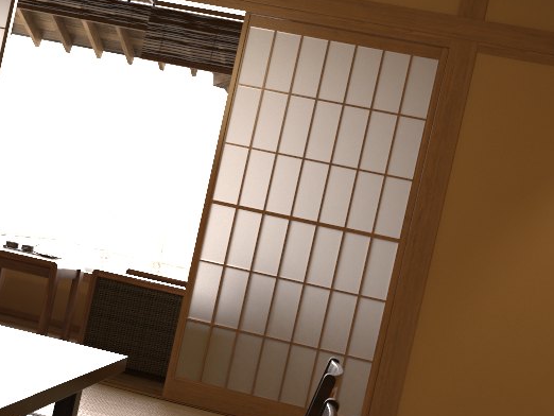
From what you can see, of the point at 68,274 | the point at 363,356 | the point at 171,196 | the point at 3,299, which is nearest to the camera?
the point at 68,274

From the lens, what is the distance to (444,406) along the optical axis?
4446 mm

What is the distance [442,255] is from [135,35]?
424 centimetres

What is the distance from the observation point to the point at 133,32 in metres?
7.83

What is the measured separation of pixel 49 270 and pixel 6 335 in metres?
2.14

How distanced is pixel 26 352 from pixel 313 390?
15.2ft

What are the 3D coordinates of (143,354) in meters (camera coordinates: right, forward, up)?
(-0.71, 4.93, -0.78)

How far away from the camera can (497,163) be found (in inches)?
177

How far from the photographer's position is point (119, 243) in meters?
12.5

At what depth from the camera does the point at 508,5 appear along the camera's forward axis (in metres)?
4.53

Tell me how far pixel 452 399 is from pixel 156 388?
1.48 metres

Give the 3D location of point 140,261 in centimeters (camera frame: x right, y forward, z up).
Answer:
(-161, 1098, -63)

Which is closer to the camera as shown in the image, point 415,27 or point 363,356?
point 415,27

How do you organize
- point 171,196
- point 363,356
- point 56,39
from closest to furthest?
1. point 363,356
2. point 56,39
3. point 171,196

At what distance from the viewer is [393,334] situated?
14.7ft

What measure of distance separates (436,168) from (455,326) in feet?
2.45

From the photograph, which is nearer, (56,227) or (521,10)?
(521,10)

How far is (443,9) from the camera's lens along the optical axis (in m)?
4.56

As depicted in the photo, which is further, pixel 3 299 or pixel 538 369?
pixel 3 299

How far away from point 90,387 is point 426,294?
1650mm

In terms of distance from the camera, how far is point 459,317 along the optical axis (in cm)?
447

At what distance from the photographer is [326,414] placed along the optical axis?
1975mm

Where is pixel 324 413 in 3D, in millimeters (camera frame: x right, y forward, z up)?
(100, 2007, -439)
